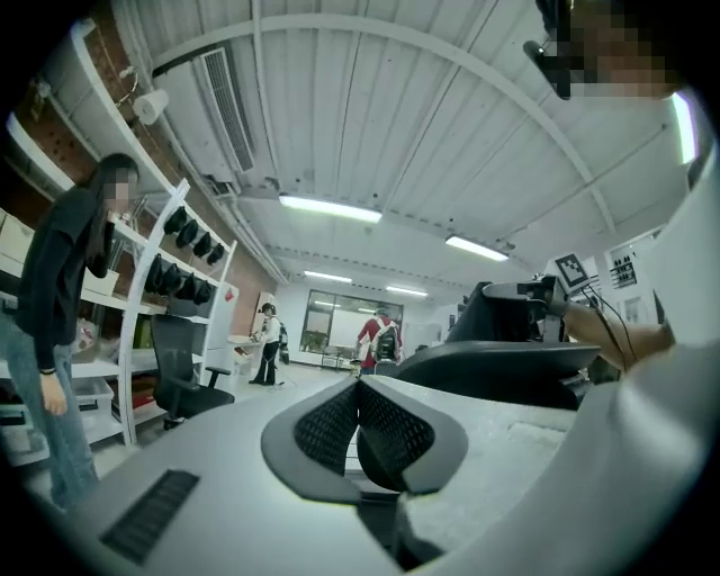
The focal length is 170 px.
* **point column 438, row 327 camera distance:** 548 centimetres
* **point column 273, row 212 camera distance:** 261 centimetres
* **point column 208, row 288 camera distance:** 137 centimetres
* **point column 279, row 325 camera distance:** 289 centimetres
* **point column 313, row 326 camera distance:** 512 centimetres
